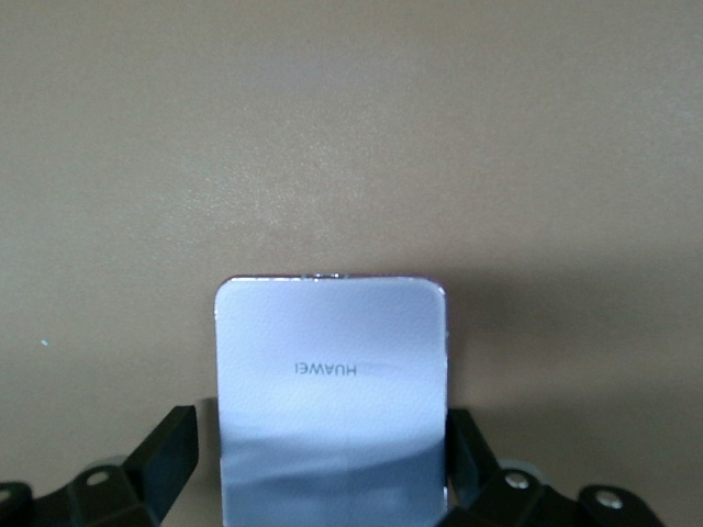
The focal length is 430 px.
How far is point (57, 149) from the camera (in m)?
0.159
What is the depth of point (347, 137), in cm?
14.9
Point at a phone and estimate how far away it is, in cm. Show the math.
Position in the image: (331, 401)
Opposite edges: (218, 401), (446, 401)
Apparent size = 446 - 218 = 228 px
True size ~ 7.3 cm
Depth = focal length * true size / apparent size = 430 * 7.3 / 228 = 13.8 cm
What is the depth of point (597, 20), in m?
0.140
